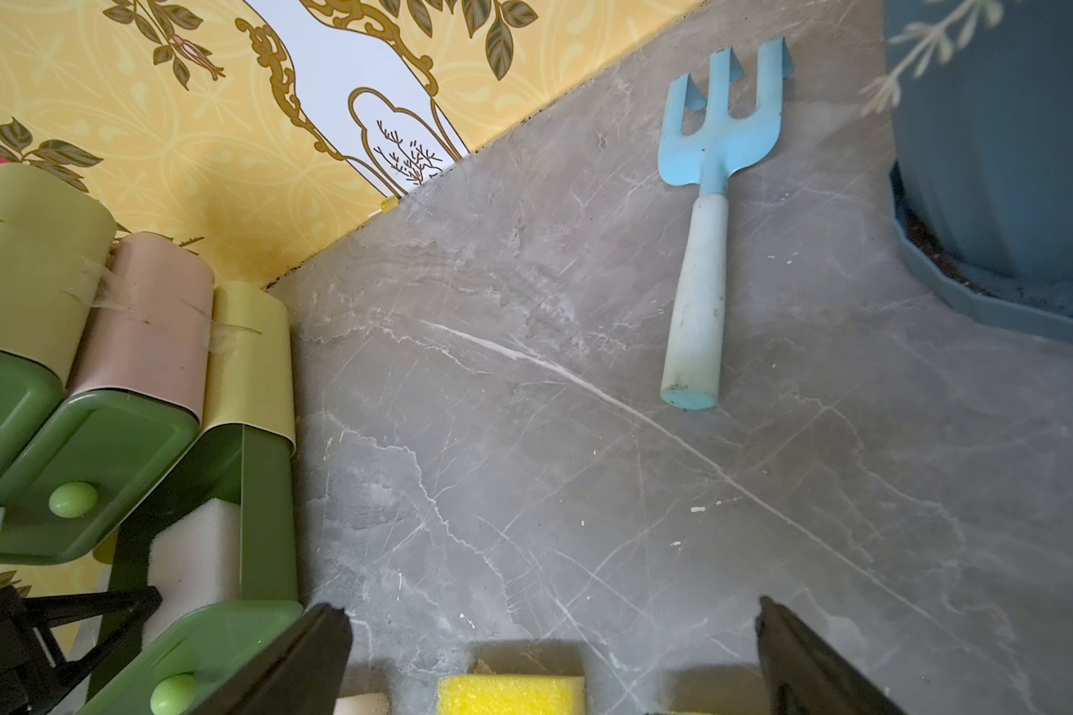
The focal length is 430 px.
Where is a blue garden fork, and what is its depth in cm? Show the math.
Position in the image: (730, 144)
Endpoints: (664, 400), (735, 55)
Apparent span = √((735 - 664)² + (400 - 55)²) = 352 px
Real span ≈ 19.5 cm
Depth = focal length · real span / apparent span = 430 · 19.5 / 352 = 23.8 cm
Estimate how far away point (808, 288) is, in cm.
20.6
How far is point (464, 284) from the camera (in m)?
0.352
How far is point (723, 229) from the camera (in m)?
0.218
